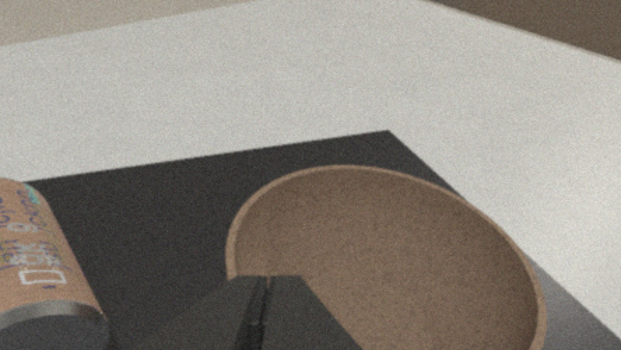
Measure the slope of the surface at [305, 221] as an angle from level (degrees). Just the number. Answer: 61
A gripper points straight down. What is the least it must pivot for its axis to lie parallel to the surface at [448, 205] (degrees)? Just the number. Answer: 5
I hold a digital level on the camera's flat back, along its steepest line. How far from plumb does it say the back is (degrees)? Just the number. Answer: 35
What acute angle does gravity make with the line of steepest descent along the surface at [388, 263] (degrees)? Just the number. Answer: 48
